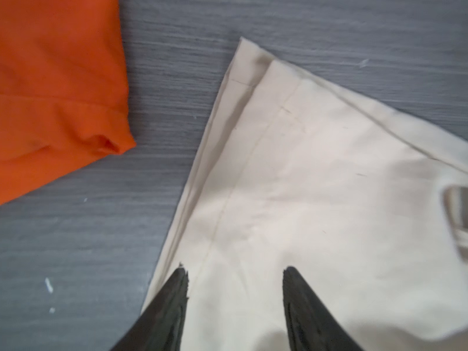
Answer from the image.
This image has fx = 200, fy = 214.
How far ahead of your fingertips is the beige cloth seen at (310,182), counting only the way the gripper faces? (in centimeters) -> approximately 6.6 cm
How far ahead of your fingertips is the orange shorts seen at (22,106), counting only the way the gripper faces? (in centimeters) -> approximately 3.7 cm
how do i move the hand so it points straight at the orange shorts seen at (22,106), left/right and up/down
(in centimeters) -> 10.1 cm left and 7.0 cm up
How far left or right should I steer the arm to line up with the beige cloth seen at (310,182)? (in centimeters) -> 6.0 cm right
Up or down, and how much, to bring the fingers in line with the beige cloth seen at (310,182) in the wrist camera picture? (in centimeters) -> 1.3 cm up
